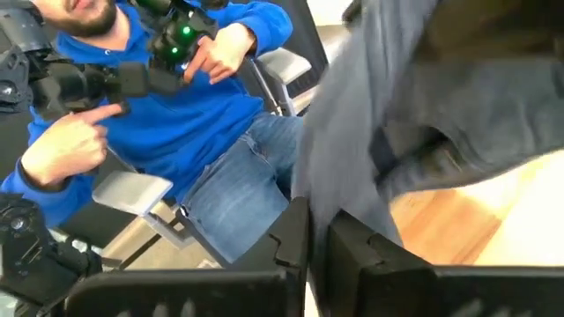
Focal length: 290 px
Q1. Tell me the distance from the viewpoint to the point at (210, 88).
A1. Approx. 741 mm.

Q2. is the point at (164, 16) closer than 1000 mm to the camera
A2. Yes.

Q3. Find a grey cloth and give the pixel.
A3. (318, 208)

